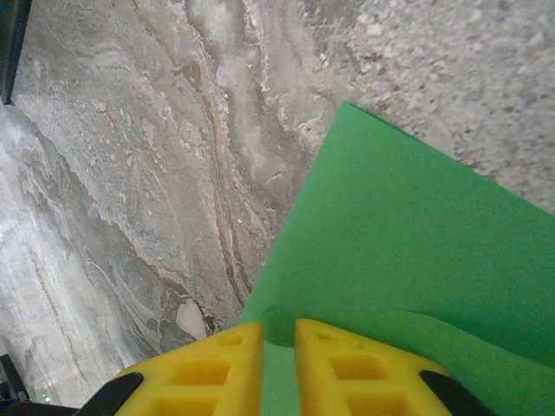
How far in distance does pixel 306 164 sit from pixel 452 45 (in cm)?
3.9

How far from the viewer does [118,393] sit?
58mm

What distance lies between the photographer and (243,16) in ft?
0.30

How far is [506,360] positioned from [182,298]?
10.7 centimetres

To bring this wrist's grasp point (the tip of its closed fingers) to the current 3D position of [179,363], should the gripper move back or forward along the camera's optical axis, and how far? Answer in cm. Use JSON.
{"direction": "back", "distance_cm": 2.5}

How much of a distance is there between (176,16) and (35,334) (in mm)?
340

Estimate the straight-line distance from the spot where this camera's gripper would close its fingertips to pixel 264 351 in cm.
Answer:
1.3

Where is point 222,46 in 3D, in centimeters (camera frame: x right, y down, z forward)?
(-1.6, -4.7, 9.7)

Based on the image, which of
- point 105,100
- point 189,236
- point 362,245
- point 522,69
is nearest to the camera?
point 522,69

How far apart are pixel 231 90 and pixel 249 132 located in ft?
0.04

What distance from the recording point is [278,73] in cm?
8.6

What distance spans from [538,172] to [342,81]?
41 mm

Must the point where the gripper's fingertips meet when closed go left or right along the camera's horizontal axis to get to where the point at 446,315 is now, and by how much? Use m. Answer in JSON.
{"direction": "right", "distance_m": 0.032}

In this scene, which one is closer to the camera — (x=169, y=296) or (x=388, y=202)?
(x=388, y=202)

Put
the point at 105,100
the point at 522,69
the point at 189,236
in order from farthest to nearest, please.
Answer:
1. the point at 105,100
2. the point at 189,236
3. the point at 522,69

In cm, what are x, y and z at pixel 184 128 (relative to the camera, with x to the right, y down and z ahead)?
(-3.2, -2.7, 11.5)

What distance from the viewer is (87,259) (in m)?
0.20

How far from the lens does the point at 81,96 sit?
0.539ft

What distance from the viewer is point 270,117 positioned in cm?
9.0

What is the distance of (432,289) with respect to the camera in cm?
6.7

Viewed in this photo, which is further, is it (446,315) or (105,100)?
(105,100)

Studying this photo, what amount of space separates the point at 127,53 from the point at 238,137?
2.76 inches

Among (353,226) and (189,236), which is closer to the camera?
(353,226)

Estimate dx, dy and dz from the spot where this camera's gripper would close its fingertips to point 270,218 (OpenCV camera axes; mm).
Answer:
(-3, -32, 2)

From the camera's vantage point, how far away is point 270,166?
9.3 centimetres

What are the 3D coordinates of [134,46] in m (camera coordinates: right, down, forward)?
(-0.054, -0.061, 0.127)

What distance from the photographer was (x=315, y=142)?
3.23 inches
